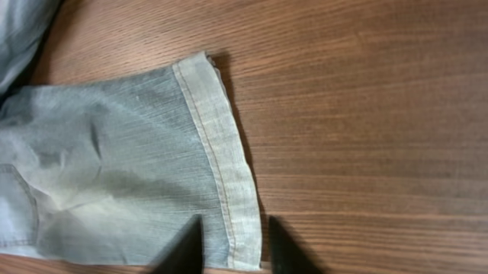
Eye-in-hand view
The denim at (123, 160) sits 21.3 cm from the gripper's fingertips.
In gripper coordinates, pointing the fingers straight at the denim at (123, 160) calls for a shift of 12.9 cm left and 6.3 cm down.
